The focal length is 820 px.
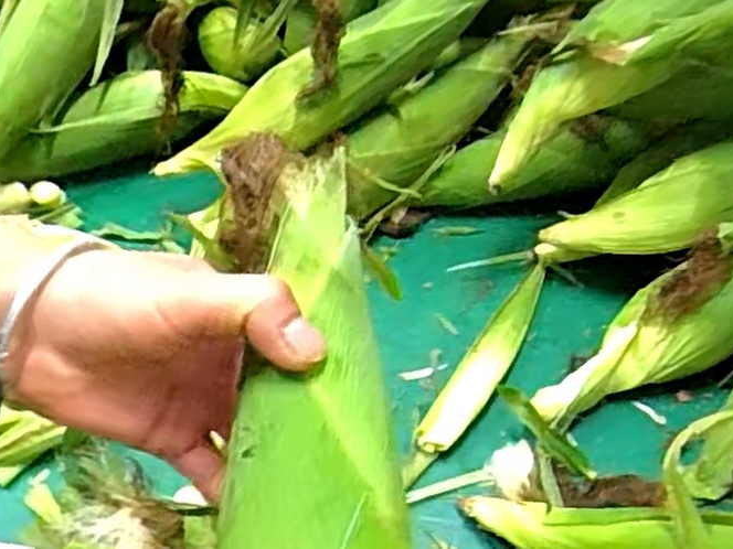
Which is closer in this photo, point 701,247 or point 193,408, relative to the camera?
point 193,408

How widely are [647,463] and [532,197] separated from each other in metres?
0.242

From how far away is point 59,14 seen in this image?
2.156 feet

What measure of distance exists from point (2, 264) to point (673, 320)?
1.333 ft

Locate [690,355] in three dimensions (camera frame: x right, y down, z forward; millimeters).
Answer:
(212, 53, 530)

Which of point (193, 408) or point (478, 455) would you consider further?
point (478, 455)

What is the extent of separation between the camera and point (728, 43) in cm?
49.5

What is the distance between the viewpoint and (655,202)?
0.559 meters

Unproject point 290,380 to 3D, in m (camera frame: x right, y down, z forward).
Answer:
(-0.026, 0.037, 0.283)

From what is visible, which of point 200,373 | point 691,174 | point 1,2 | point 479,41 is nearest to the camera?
point 200,373

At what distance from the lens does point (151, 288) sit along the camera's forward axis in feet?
0.938

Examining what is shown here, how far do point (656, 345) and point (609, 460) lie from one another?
0.081 metres

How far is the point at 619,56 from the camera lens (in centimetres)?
52.8

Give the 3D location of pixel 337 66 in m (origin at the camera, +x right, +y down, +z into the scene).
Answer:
(-0.021, -0.149, 0.588)

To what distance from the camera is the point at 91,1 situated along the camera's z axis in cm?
66.5

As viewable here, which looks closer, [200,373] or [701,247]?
[200,373]

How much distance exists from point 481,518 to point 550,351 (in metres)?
0.154

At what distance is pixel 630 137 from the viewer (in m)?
0.631

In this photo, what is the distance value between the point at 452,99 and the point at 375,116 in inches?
2.48

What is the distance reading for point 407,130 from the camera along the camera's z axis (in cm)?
63.1

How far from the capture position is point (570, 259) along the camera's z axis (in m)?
0.620

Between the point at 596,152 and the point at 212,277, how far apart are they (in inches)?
17.61

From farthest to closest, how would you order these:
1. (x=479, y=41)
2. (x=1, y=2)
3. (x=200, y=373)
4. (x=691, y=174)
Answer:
(x=1, y=2) > (x=479, y=41) > (x=691, y=174) > (x=200, y=373)
